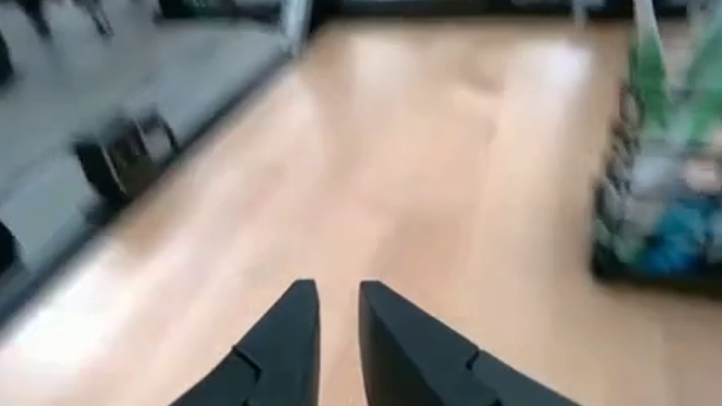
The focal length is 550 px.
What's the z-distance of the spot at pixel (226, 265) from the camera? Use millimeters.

330 millimeters.

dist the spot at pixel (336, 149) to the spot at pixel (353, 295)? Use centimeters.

17.3 centimeters.

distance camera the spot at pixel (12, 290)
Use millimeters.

311 millimeters.

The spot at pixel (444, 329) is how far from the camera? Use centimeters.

8.4 centimeters.

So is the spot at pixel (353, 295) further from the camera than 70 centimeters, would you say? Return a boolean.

False

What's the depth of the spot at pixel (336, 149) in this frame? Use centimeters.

44.4 centimeters.

